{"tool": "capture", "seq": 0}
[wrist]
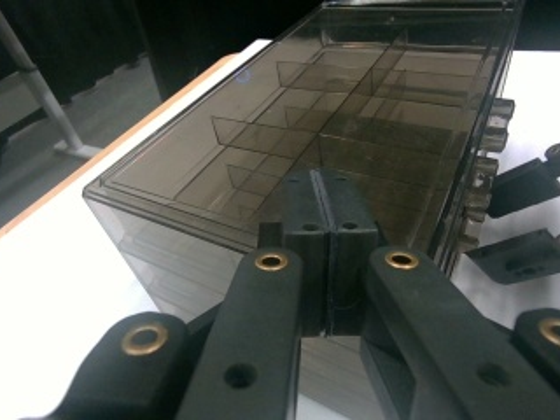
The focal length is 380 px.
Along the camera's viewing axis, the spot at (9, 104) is 150.1 cm out.
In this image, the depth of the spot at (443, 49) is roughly 25.5 cm.
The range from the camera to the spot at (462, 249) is 20.1 cm.
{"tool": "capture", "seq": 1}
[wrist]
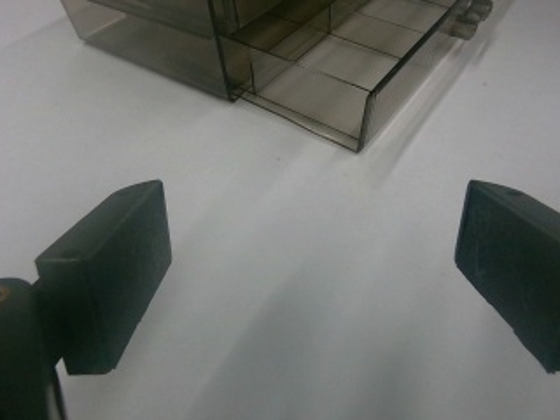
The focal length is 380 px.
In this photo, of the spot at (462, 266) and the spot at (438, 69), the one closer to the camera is the spot at (462, 266).
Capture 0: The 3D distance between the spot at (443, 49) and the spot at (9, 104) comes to 173.6 cm.
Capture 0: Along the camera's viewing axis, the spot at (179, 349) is 5.5 cm out.
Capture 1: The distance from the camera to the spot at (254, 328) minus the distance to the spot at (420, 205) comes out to -2.6 cm.
